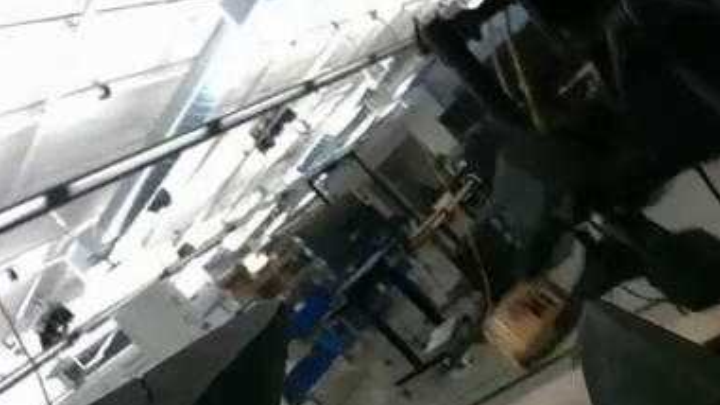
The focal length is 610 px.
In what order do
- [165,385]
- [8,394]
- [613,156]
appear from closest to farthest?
1. [165,385]
2. [613,156]
3. [8,394]

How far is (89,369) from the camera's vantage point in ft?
17.009

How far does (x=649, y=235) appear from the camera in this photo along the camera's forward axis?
0.323m

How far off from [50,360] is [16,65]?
2763mm

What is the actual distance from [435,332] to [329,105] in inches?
86.20

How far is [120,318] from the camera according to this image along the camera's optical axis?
5275mm

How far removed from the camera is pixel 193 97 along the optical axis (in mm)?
4573

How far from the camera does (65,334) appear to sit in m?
5.149

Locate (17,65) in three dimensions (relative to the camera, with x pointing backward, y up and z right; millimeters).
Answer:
(-3423, 751, -1877)

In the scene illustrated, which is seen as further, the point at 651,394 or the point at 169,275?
the point at 169,275

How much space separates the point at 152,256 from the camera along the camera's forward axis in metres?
5.255

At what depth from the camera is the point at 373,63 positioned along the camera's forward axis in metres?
5.398

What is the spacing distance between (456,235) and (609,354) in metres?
4.691

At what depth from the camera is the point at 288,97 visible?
17.129ft

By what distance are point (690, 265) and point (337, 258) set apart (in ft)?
13.718

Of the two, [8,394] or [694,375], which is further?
[8,394]

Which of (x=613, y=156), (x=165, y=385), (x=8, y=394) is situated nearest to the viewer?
(x=165, y=385)

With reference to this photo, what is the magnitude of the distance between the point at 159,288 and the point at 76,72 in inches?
84.32

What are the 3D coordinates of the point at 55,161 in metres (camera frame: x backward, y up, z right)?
(-4.301, 0.279, -2.106)

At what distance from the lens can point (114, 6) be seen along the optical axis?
11.979 feet

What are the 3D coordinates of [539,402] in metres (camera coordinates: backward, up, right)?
(-0.503, -0.167, 0.151)

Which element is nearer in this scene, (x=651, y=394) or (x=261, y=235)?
(x=651, y=394)

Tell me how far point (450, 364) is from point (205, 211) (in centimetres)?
251.7
